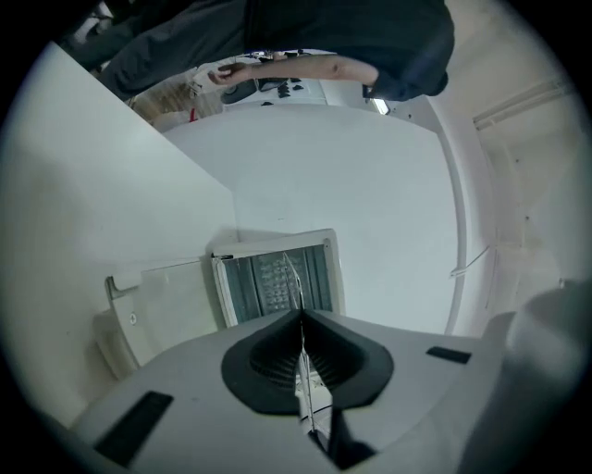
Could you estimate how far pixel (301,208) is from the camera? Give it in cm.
52 centimetres
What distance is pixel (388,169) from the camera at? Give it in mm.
566 millimetres
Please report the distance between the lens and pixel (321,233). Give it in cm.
27 centimetres
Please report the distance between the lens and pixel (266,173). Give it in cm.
50 centimetres
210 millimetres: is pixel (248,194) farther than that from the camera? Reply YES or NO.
YES
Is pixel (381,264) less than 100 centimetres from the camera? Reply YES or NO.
YES
